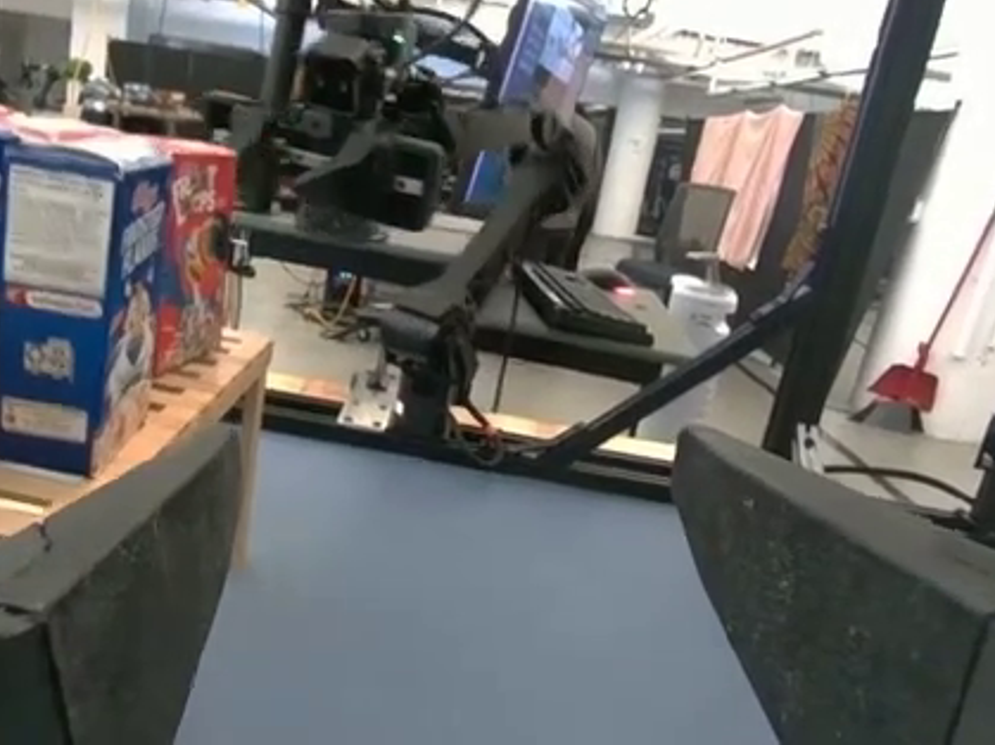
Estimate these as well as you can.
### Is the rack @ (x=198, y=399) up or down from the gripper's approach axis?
down

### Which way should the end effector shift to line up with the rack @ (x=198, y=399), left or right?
left

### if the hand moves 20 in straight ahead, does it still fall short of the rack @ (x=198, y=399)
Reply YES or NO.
NO

